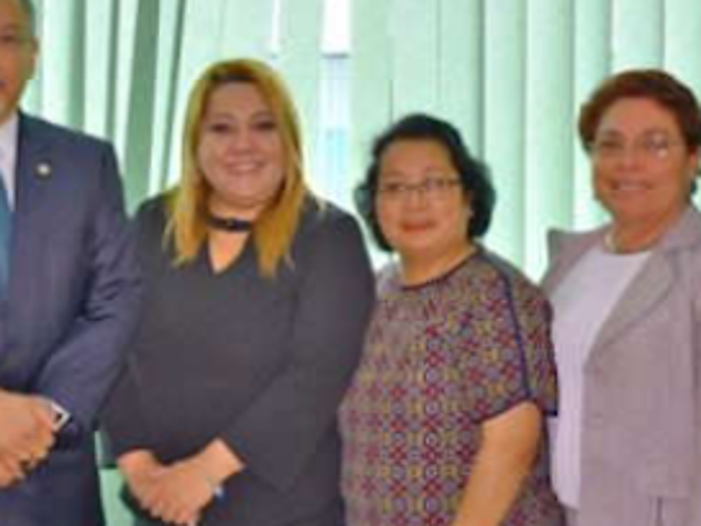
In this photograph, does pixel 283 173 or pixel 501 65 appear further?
pixel 501 65

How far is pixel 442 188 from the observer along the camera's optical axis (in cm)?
286

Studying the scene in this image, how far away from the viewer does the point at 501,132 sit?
369cm

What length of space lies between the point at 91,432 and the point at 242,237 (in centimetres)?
44

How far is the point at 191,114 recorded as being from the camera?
9.82ft

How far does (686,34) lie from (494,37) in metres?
0.39

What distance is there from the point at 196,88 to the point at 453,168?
1.61 ft

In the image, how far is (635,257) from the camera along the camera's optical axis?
2804mm

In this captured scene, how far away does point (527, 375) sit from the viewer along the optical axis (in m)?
2.79

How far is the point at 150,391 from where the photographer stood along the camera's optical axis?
2970 mm

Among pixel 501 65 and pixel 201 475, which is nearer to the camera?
pixel 201 475

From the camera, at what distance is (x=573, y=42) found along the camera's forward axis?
144 inches

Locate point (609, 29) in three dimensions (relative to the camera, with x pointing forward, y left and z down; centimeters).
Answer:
(363, -54, -49)

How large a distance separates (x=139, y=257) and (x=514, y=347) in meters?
0.70

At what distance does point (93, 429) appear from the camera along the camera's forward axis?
2974 millimetres

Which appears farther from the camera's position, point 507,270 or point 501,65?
point 501,65

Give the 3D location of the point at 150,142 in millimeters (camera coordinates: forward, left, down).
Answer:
(3720, 441, -266)

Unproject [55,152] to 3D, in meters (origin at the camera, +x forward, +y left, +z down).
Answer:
(2.98, 0.52, -0.20)

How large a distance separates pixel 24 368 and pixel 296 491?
518 millimetres

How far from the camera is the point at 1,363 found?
2.90 meters

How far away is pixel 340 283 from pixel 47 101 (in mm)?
1107
